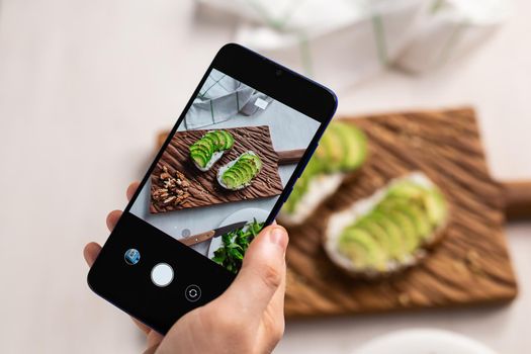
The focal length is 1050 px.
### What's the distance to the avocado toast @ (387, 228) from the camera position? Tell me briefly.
From where the picture was taken, the avocado toast @ (387, 228) is about 83.1 centimeters away.

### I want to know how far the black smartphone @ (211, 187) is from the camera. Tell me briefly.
From the lens, the black smartphone @ (211, 187) is about 61.3 centimeters away.

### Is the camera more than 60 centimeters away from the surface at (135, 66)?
Yes.

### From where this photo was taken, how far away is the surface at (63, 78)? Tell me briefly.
Measured from the camera, the surface at (63, 78) is 95.9 centimeters away.

